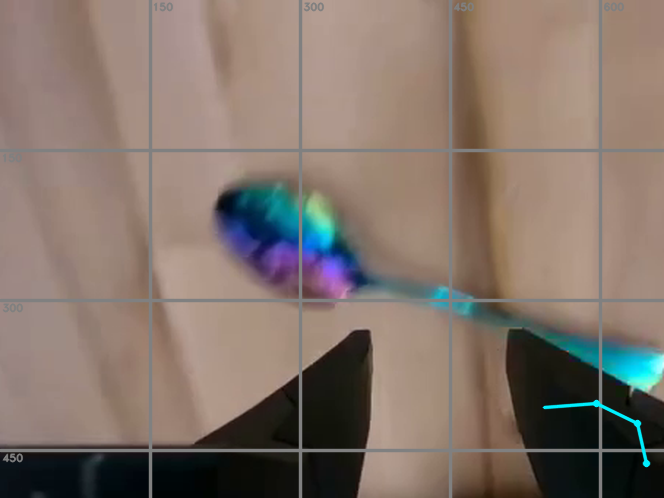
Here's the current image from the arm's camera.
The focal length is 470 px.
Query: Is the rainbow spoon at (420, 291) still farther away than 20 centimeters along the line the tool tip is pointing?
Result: no
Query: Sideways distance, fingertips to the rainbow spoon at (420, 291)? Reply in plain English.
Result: 0.3 centimeters left or so.
